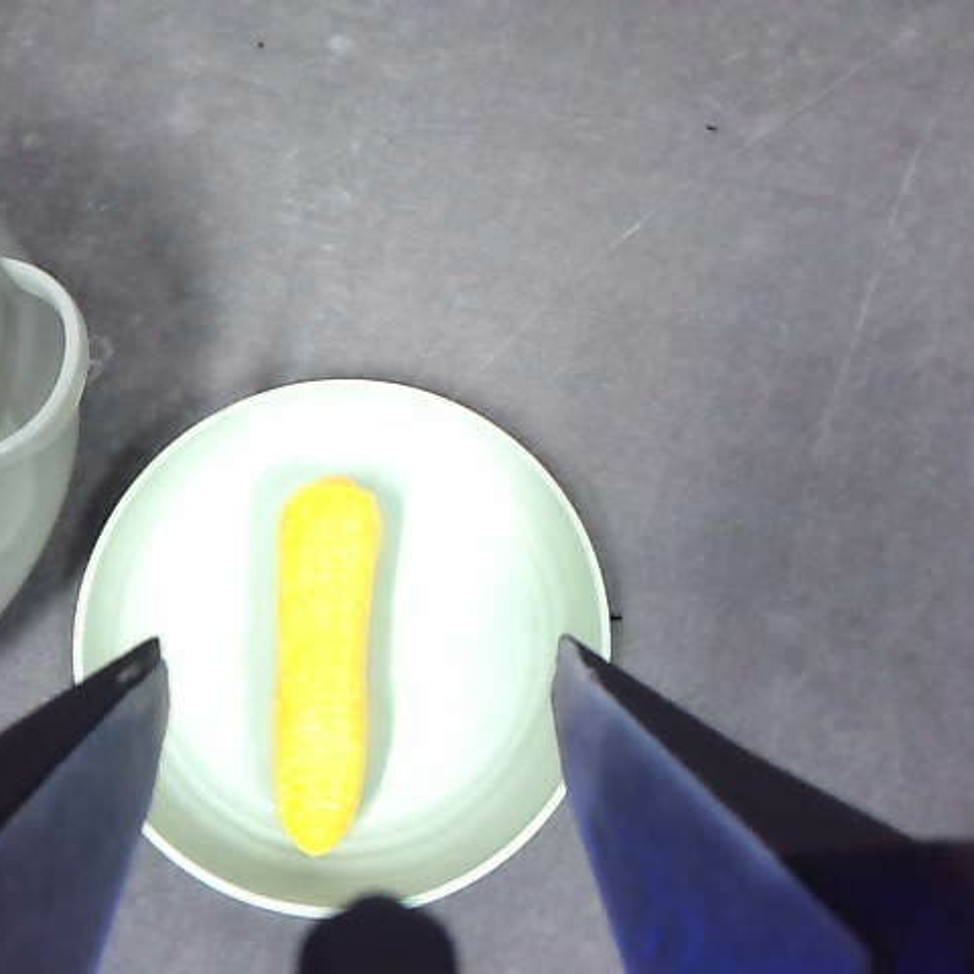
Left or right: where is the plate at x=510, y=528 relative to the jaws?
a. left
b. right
b
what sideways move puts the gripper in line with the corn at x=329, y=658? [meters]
Left by 0.011 m
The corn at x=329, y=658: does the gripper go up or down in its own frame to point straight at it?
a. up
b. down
b
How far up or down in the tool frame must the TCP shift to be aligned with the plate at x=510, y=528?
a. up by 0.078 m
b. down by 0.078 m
b
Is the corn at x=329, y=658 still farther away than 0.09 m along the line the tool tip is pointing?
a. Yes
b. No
a
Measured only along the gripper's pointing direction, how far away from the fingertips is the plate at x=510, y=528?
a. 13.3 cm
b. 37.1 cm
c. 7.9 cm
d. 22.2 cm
d
